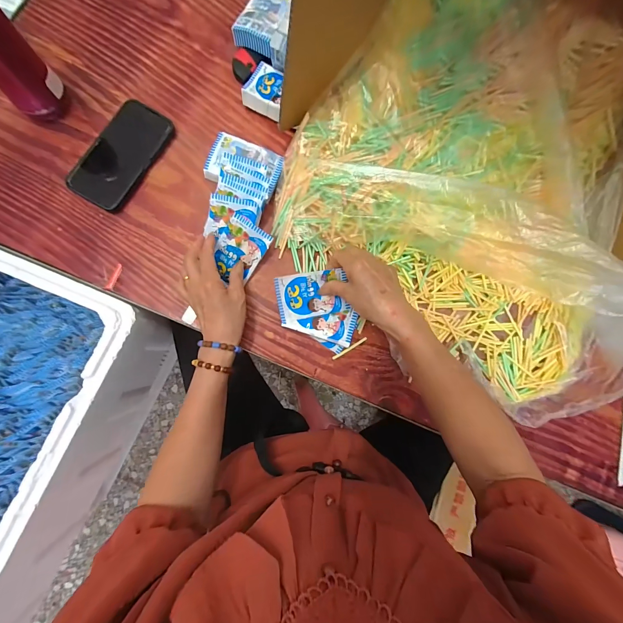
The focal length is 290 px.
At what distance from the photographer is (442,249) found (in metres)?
0.453

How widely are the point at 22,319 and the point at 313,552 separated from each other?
577 millimetres

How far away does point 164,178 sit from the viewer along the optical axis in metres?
0.450

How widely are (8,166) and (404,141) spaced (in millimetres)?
562

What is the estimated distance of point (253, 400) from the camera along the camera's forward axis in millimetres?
571

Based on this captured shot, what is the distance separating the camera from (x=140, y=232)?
43.6 centimetres

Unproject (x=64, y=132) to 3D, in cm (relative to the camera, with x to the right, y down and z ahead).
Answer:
(-36.6, -26.4, 43.8)

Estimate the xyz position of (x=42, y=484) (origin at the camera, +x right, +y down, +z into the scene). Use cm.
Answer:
(-33.8, 21.7, 36.2)

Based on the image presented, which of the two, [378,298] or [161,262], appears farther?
[161,262]

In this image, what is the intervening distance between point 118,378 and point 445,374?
0.448m

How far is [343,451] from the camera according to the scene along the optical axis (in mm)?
444

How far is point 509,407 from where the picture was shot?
42.5cm

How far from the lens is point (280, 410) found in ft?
1.938

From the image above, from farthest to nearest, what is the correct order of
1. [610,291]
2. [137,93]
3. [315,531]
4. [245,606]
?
1. [137,93]
2. [610,291]
3. [315,531]
4. [245,606]

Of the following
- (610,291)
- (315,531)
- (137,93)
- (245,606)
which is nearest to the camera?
(245,606)

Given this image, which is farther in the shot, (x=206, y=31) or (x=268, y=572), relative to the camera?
(x=206, y=31)

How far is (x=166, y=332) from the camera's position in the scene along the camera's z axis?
0.541 metres

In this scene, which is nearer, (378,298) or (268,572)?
(268,572)

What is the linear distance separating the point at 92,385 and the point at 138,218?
24.3 cm

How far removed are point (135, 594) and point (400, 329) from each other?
32.5 cm

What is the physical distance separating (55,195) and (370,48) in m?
0.486

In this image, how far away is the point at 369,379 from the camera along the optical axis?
451mm

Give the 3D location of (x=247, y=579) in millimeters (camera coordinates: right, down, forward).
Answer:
(-43, 179, 192)
